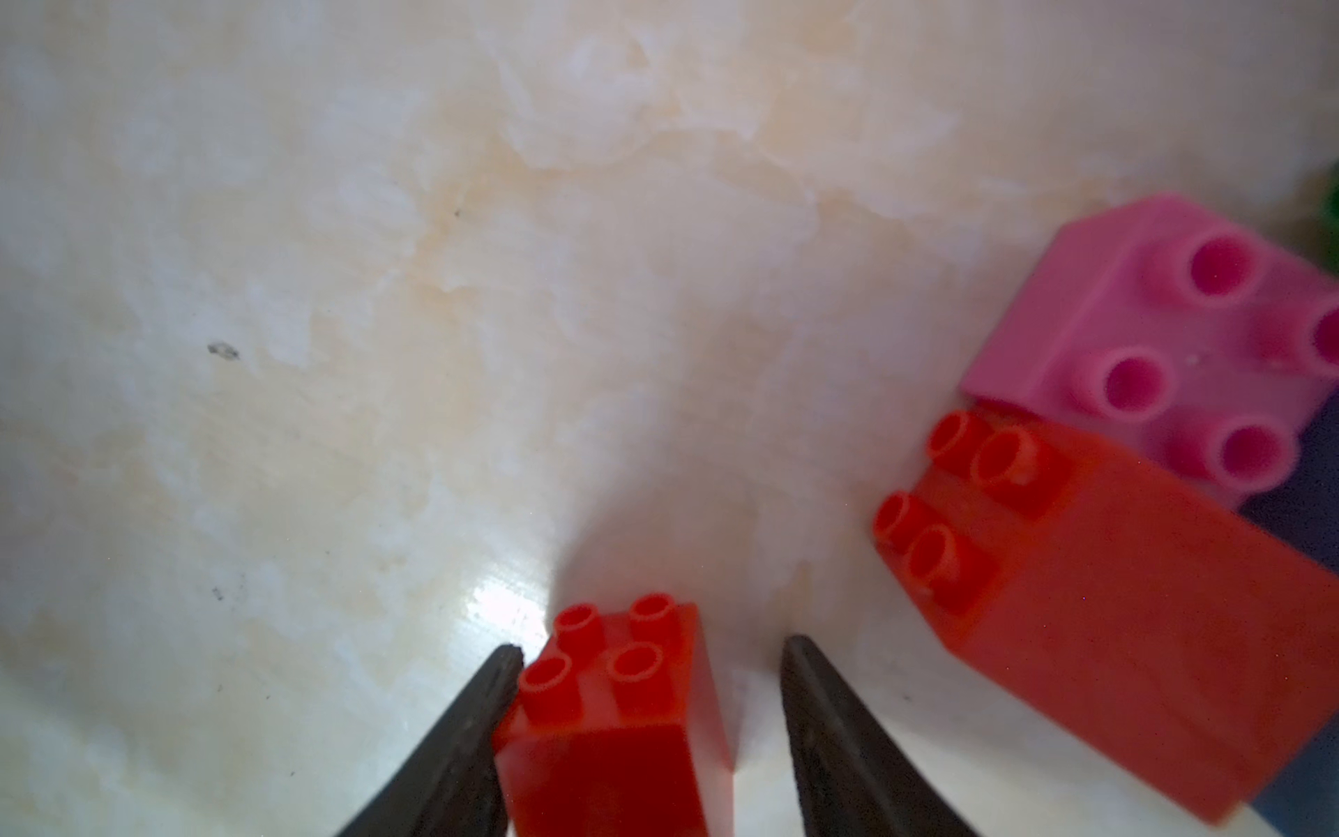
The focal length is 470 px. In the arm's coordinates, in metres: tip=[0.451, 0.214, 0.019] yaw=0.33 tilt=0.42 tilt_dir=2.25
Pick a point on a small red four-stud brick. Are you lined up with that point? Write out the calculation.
Small red four-stud brick: pixel (617, 718)
Spot straight below the gripper: (655, 669)
Error right in the image ≈ -0.001 m
Error up in the image ≈ 0.009 m, after correcting for the viewing angle (in raw pixels, the point is below the landing spot)
Image right, in the arm's axes = (cos(yaw), sin(yaw)) = (cos(0.33), sin(0.33)) = (0.946, 0.324)
Image up, in the arm's axes = (-sin(yaw), cos(yaw)) = (-0.324, 0.946)
Move = error right × image right + error up × image up = -0.001 × (0.946, 0.324) + 0.009 × (-0.324, 0.946) = (-0.004, 0.008) m
Target = tip + move = (0.451, 0.214) + (-0.004, 0.008) = (0.447, 0.222) m
Length of the move = √((-0.004)² + 0.008²) = 0.009 m
Lined up (within 0.02 m)? 0.009 < 0.02, so yes
